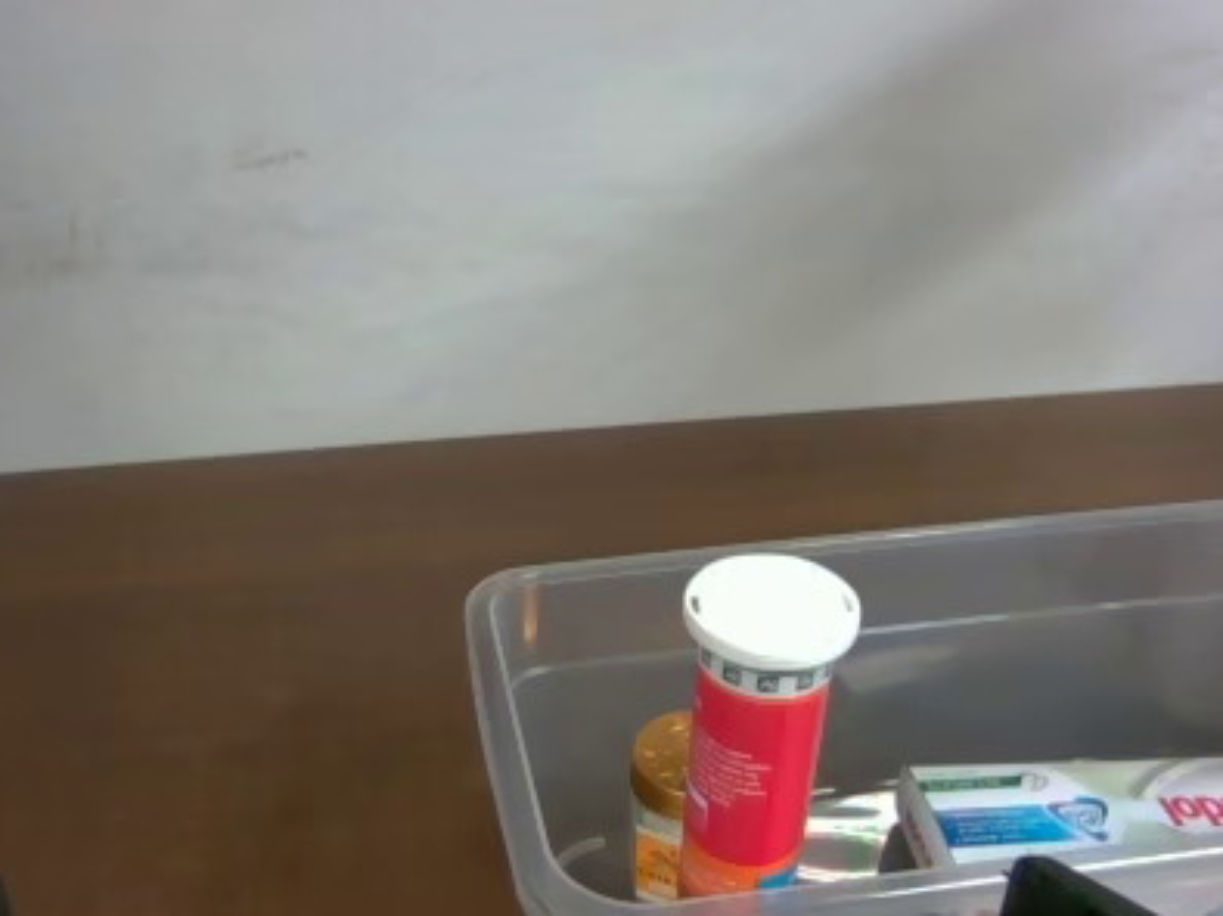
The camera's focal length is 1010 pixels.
A string stretched from the white cap at (771, 610) to the container at (1066, 631) would measure 18.7 cm.
The width of the white cap at (771, 610) is 3.4 cm.
From the viewpoint of this photo, the white cap at (771, 610) is 20.2 cm away.
Looking through the camera, the container at (1066, 631) is about 33.4 cm away.
